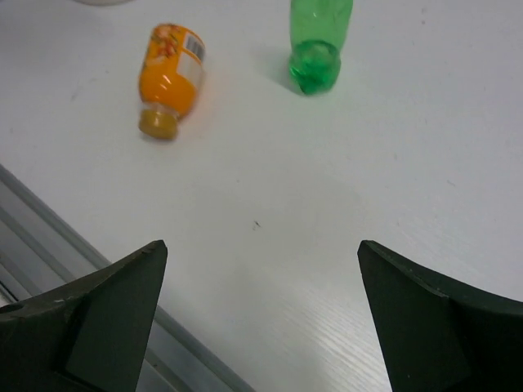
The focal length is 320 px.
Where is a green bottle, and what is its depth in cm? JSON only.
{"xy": [319, 20], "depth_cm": 30.9}
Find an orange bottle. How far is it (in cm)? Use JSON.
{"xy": [172, 73], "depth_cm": 33.8}
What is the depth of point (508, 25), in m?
0.441
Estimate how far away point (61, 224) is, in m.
0.333
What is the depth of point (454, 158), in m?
0.344
